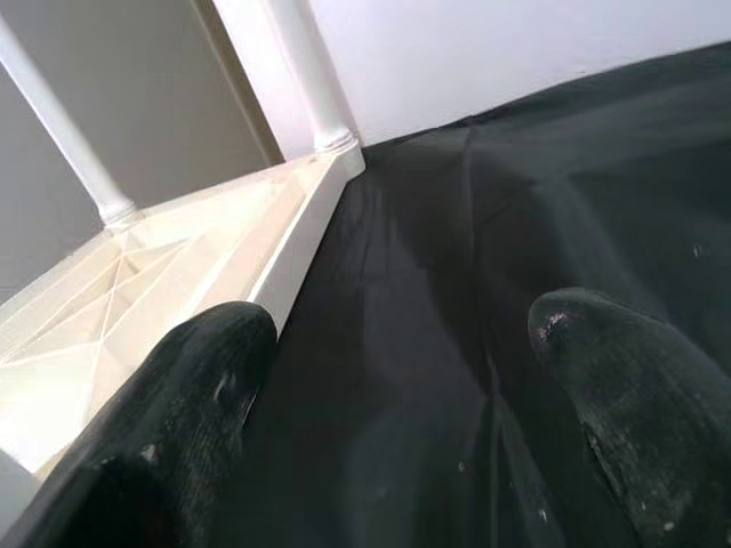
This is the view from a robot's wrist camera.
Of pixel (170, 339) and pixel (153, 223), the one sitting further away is pixel (153, 223).
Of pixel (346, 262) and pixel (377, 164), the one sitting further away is pixel (377, 164).
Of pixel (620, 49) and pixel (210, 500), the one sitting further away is pixel (620, 49).
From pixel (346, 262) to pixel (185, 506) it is 30.2 cm.
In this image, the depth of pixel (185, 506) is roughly 6.2 cm.
